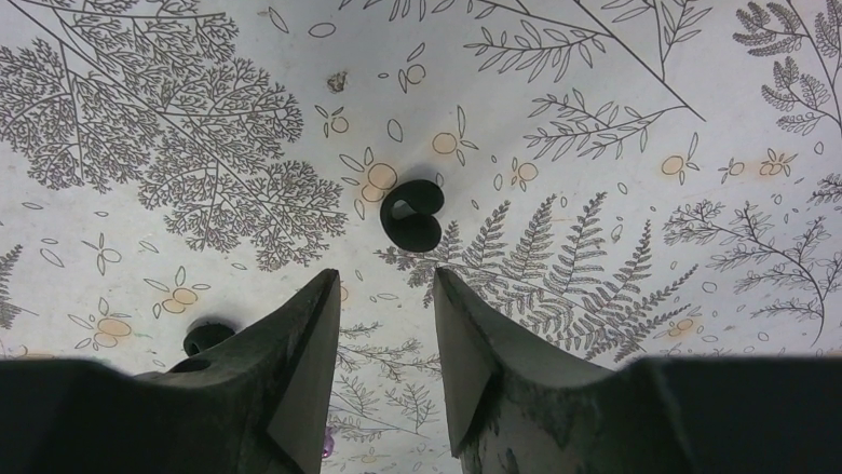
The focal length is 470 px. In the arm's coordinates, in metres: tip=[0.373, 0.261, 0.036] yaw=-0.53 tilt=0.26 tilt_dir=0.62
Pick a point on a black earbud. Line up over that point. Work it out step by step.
Black earbud: pixel (413, 201)
Where the gripper would land: (378, 224)
Gap right in the image ≈ 0.013 m
Gap up in the image ≈ 0.010 m
Image right, in the arm's axes = (cos(yaw), sin(yaw)) = (cos(-0.53), sin(-0.53)) = (0.863, -0.506)
Image up, in the arm's axes = (-sin(yaw), cos(yaw)) = (0.506, 0.863)
Move = gap right × image right + gap up × image up = 0.013 × (0.863, -0.506) + 0.010 × (0.506, 0.863) = (0.016, 0.002) m
Target = tip + move = (0.373, 0.261) + (0.016, 0.002) = (0.389, 0.263) m
Distance to move = √(0.016² + 0.002²) = 0.016 m
Lined up before the move (within 0.02 m)? 0.016 < 0.02, so yes
